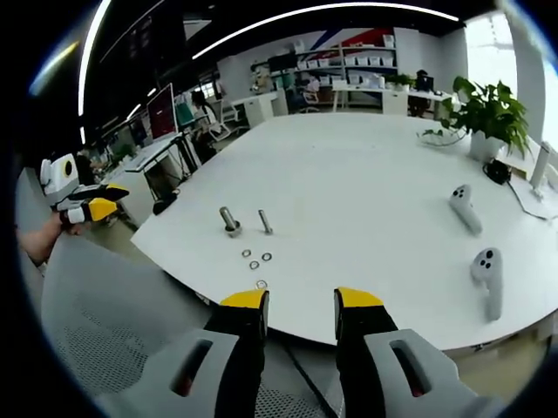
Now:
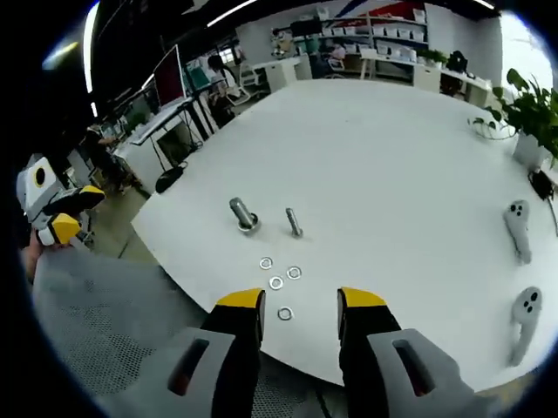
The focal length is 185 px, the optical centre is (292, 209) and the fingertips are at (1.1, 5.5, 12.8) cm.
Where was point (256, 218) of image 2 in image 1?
[238, 224]
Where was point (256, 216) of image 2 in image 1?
[239, 222]
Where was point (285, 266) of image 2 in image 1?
[261, 254]
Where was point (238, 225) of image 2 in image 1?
[225, 229]
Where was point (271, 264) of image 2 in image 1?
[250, 254]
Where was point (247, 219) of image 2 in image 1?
[231, 223]
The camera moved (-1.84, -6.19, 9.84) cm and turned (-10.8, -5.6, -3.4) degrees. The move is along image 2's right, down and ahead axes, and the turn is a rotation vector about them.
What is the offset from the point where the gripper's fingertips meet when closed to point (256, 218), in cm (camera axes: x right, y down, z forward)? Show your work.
Match in image 1: (238, 224)
Lens distortion: small
With the camera's turn undone = (238, 224) rotated by (10.8, 5.6, 3.4) degrees = (257, 186)
Shift in y = 186 - 218 = -32 px
Pixels from centre = 186 - 209 = -23 px
Depth = (focal length * move down - pixels from centre * move ahead) / shift = (185 * (-6.19) - (-23) * 9.84) / (-32) = (-1145.15 - (-226.32)) / (-32) = -918.83 / (-32) = 28.7 cm
Right of the camera = (x - centre x) * depth / focal length = (256 - 292) * 28.7 / 185 = -5.6 cm
Down from the camera = (y - centre y) * depth / focal length = (218 - 209) * 28.7 / 185 = 1.4 cm
From the fingertips = (right, down, depth) - fingertips = (-5.6, 1.4, 28.7) - (1.1, 5.5, 12.8) = (-6.7, -4.1, 15.9) cm
Is that point where the fingertips would close? no
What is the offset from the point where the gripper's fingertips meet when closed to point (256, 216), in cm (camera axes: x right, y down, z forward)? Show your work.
Match in image 1: (239, 222)
Lens distortion: small
With the camera's turn undone = (239, 222) rotated by (10.8, 5.6, 3.4) degrees = (258, 185)
Shift in y = 185 - 216 = -31 px
Pixels from centre = 185 - 209 = -24 px
Depth = (focal length * move down - pixels from centre * move ahead) / shift = (185 * (-6.19) - (-24) * 9.84) / (-31) = (-1145.15 - (-236.16)) / (-31) = -908.99 / (-31) = 29.3 cm
Right of the camera = (x - centre x) * depth / focal length = (256 - 292) * 29.3 / 185 = -5.7 cm
Down from the camera = (y - centre y) * depth / focal length = (216 - 209) * 29.3 / 185 = 1.1 cm
From the fingertips = (right, down, depth) - fingertips = (-5.7, 1.1, 29.3) - (1.1, 5.5, 12.8) = (-6.8, -4.4, 16.5) cm
Is that point where the fingertips would close? no
